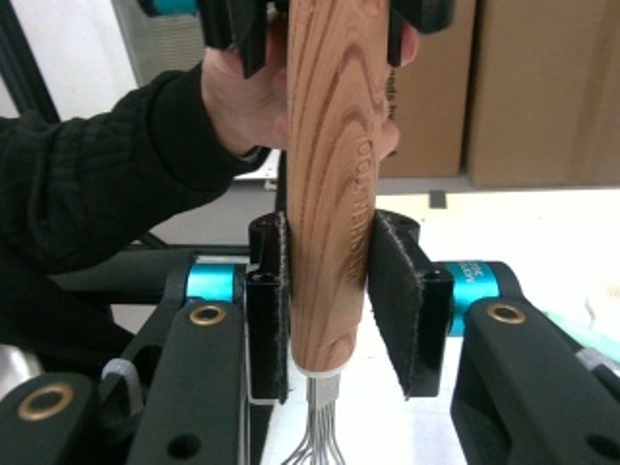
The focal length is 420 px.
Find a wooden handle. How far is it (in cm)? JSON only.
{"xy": [340, 28], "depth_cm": 8.2}
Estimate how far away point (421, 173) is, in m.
1.90
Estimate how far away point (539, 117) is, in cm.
160.6
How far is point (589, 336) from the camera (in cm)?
31.6
